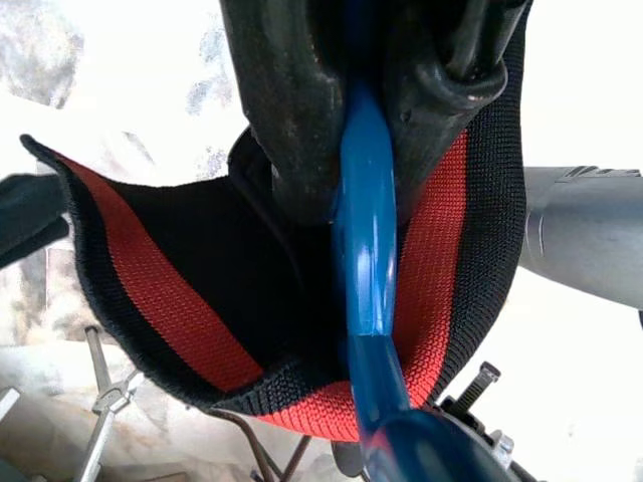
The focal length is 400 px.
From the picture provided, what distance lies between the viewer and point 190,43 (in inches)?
30.55

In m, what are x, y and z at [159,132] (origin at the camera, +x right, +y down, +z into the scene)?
(-0.340, -0.242, 0.851)

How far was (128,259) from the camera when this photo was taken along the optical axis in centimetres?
8.7

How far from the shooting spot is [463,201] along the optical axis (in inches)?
3.82

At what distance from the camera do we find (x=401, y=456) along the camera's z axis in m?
0.062

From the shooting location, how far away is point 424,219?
0.317ft

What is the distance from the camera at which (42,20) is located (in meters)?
0.771

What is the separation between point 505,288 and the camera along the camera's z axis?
0.098 metres

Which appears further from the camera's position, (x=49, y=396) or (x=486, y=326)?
(x=49, y=396)

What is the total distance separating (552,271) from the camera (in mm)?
277

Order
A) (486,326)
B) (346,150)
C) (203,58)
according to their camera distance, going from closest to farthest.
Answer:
(346,150)
(486,326)
(203,58)

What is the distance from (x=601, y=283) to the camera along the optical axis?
24.5cm

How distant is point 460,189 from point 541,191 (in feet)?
0.719

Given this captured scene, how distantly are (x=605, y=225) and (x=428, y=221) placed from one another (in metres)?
0.197

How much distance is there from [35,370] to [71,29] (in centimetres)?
95.2

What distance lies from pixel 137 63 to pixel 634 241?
867 millimetres

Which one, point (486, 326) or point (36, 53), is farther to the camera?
point (36, 53)

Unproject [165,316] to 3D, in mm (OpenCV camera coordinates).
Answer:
(-32, 15, 82)

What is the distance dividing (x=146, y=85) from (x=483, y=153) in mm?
869

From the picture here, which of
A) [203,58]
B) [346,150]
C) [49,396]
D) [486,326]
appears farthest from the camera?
[49,396]

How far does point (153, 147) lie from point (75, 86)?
186 millimetres

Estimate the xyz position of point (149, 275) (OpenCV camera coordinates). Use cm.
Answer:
(-3.6, 0.6, 8.6)
